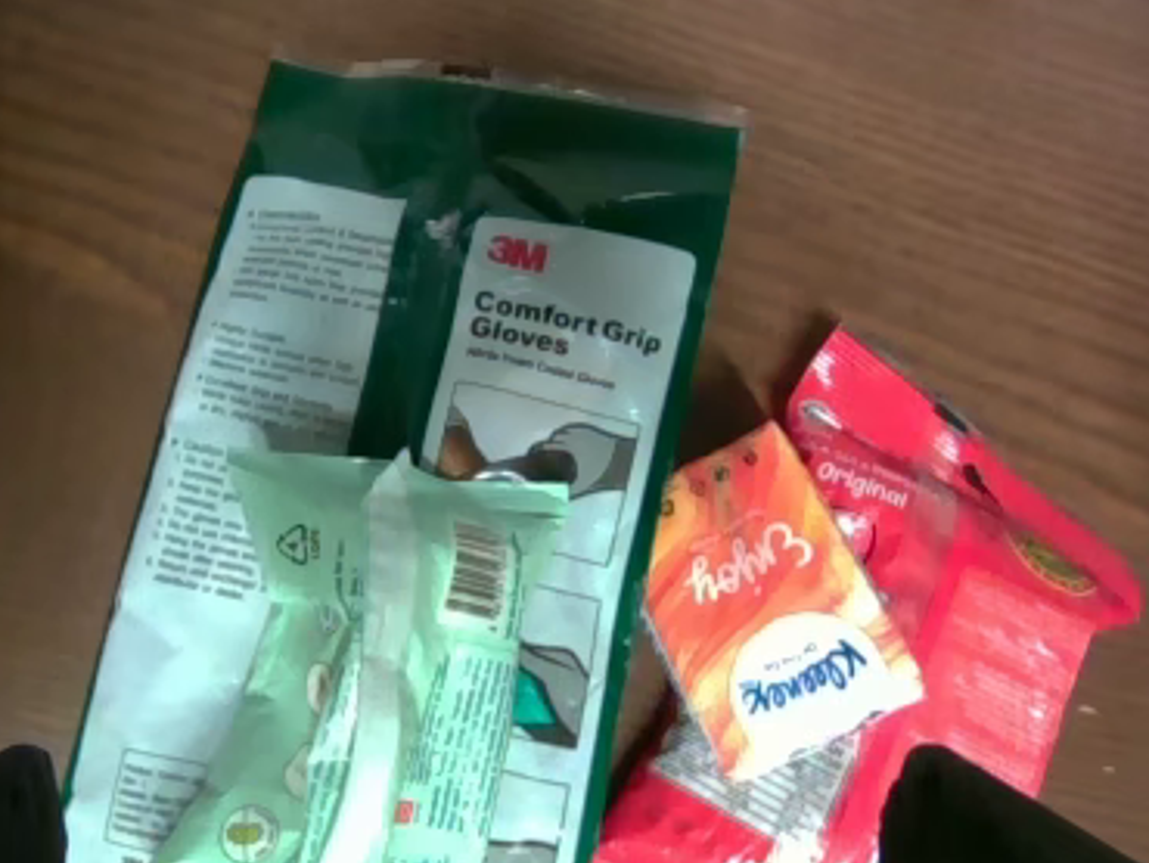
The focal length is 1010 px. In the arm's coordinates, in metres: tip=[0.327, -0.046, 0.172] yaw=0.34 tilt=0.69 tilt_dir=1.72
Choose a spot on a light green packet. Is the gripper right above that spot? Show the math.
Light green packet: pixel (321, 858)
Spot straight below the gripper: (365, 727)
Error right in the picture ≈ -0.008 m
Error up in the picture ≈ -0.027 m
Picture right, in the arm's axes = (cos(yaw), sin(yaw)) = (cos(0.34), sin(0.34)) = (0.943, 0.333)
Picture up, in the arm's axes = (-sin(yaw), cos(yaw)) = (-0.333, 0.943)
Move = error right · picture right + error up · picture up = -0.008 · (0.943, 0.333) + (-0.027) · (-0.333, 0.943) = (0.001, -0.028) m
New position = tip + move = (0.327, -0.046) + (0.001, -0.028) = (0.328, -0.074) m
Length of the move = √(0.001² + (-0.028)²) = 0.028 m
Lined up (within 0.02 m)? 0.028 ≥ 0.02, so no
